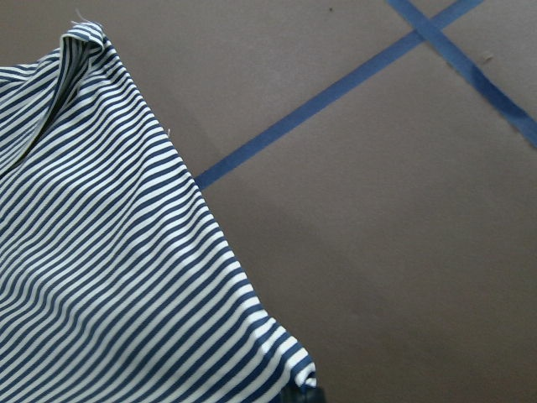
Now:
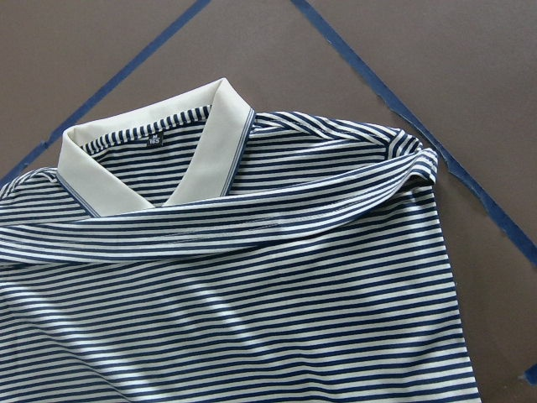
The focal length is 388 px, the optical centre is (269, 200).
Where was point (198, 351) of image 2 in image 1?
out of view
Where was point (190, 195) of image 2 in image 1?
out of view
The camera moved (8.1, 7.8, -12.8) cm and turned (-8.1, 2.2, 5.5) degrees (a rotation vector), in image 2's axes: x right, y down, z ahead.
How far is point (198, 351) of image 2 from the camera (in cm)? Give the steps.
Match in image 1: out of view, so can't triangulate
Estimated depth ≈ 31.3 cm
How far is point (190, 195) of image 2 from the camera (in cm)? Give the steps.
Match in image 1: out of view, so can't triangulate
Estimated depth ≈ 32.6 cm
